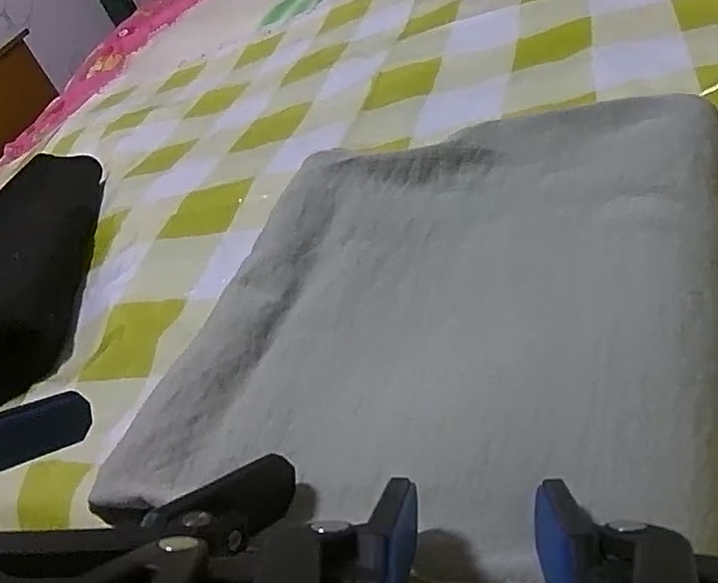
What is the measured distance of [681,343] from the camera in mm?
178

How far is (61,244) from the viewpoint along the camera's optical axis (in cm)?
46.5

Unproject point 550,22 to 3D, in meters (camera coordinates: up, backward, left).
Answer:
(0.186, -0.437, -0.125)

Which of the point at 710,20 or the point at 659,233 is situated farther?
the point at 710,20

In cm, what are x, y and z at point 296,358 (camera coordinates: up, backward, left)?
(-2.3, -24.4, 2.2)

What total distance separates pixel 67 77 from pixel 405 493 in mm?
2564

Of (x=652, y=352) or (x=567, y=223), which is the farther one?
(x=567, y=223)

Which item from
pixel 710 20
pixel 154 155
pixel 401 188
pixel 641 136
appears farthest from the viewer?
pixel 154 155

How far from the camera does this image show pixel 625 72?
0.342 metres

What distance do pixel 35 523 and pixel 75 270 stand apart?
22.0cm

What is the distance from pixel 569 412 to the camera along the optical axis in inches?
7.03

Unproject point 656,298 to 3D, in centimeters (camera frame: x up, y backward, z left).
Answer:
(-0.2, -19.5, -8.9)

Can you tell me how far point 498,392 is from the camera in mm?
196

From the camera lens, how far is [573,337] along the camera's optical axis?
0.654 ft

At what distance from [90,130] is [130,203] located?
27.3cm

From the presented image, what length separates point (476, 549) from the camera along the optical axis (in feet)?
0.520

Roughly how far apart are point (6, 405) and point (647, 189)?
38.7 centimetres

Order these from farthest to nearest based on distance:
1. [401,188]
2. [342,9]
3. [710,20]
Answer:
[342,9]
[710,20]
[401,188]

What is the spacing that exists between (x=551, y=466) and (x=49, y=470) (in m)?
0.251

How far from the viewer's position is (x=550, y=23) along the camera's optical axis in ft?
1.433

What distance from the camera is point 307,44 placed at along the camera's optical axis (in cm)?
64.8

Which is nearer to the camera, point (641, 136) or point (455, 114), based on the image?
point (641, 136)

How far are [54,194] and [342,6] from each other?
0.356 metres
